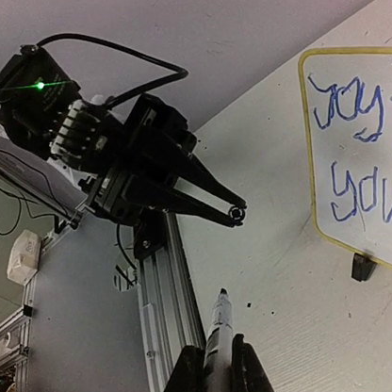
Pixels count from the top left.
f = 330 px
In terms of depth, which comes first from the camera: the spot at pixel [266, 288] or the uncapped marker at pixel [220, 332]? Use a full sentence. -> Between the spot at pixel [266, 288] and the uncapped marker at pixel [220, 332], the one more in the foreground is the uncapped marker at pixel [220, 332].
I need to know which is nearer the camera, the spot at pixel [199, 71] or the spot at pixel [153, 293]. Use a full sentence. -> Comparing the spot at pixel [199, 71] and the spot at pixel [153, 293], the smaller distance from the camera belongs to the spot at pixel [153, 293].
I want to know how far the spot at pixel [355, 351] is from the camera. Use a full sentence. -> Looking through the camera, the spot at pixel [355, 351] is about 11.2 in away.
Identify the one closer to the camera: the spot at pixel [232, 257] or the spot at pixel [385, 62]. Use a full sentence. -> Out of the spot at pixel [232, 257] and the spot at pixel [385, 62], closest to the camera is the spot at pixel [385, 62].
